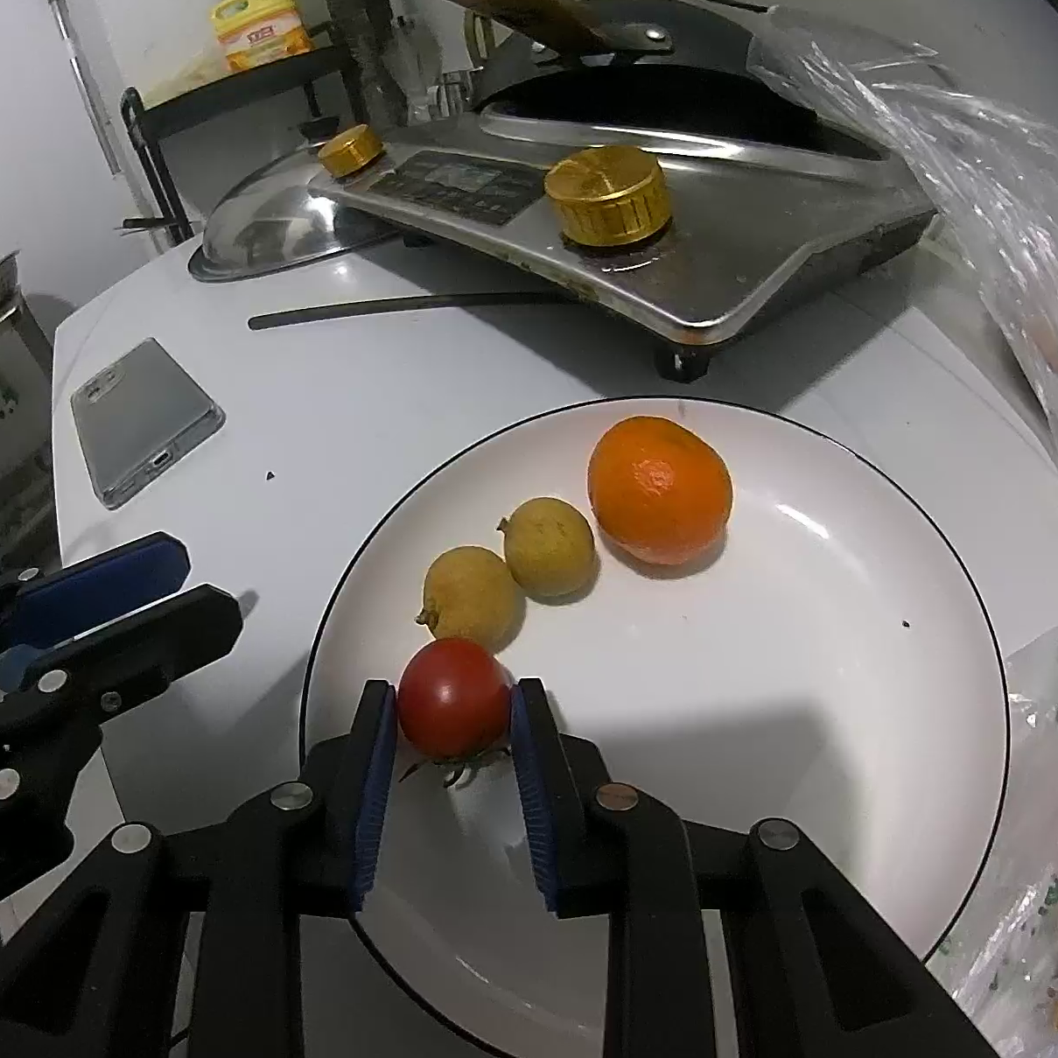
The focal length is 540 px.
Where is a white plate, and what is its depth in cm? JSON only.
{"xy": [821, 677], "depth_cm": 11.7}
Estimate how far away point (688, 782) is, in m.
0.111
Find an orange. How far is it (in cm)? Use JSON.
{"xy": [656, 484], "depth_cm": 12.3}
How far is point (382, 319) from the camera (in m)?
0.274
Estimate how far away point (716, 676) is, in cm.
12.5
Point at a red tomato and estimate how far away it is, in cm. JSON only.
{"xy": [451, 693], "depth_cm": 11.1}
